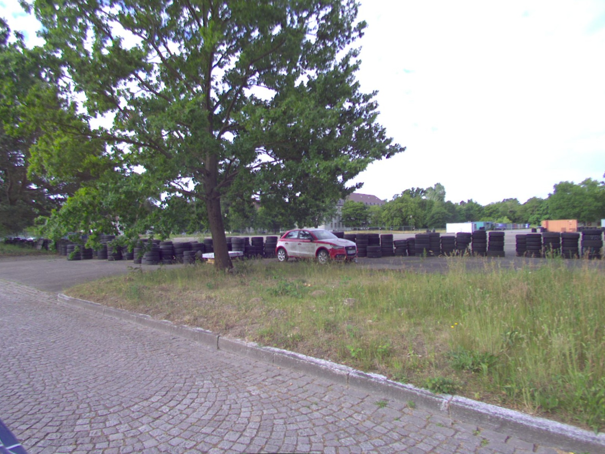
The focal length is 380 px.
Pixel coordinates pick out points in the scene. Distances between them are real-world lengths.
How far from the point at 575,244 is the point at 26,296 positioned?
19045mm

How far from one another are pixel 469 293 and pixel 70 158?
9.49 metres

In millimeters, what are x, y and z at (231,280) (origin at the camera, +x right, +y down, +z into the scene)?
(-1800, 1337, 9540)

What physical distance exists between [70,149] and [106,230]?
346 centimetres

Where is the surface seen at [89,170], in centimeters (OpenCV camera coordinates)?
(-668, -174, 1148)

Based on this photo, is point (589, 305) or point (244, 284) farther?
point (244, 284)

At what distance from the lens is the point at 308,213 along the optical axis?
13672 mm

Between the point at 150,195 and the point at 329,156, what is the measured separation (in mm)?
4044

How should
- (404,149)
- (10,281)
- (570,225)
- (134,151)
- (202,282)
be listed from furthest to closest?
(570,225), (10,281), (134,151), (404,149), (202,282)

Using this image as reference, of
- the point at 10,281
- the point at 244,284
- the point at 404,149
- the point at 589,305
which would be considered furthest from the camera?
the point at 10,281

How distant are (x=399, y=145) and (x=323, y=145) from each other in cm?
243

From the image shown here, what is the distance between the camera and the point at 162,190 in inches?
285

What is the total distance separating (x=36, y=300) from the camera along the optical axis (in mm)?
8915

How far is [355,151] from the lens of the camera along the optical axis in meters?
10.1

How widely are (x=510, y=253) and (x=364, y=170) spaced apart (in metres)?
14.5

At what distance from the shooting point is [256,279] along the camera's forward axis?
380 inches

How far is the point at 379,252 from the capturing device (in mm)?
17676

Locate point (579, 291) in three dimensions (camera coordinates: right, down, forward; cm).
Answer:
(368, 84, 524)

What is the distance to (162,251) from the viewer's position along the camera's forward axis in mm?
17578

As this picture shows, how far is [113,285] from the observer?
921 centimetres

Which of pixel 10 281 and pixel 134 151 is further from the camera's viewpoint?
pixel 10 281

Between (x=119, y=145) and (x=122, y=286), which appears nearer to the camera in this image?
(x=122, y=286)

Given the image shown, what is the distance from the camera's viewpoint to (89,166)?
11449 mm
